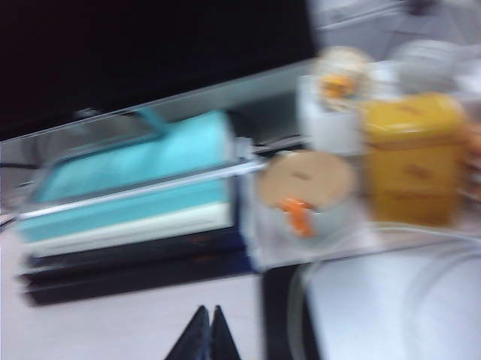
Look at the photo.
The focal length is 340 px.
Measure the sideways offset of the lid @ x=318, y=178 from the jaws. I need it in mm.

Lining my fingers up with the lid @ x=318, y=178 takes a sideways move of 85 millimeters right.

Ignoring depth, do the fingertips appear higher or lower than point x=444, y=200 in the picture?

The fingertips are lower in the picture.

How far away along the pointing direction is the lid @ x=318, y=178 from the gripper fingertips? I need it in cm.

Moving straight along its axis, the tool tip reaches the level of the lid @ x=318, y=178 after 26.4 centimeters.

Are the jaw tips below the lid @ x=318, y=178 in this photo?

Yes.

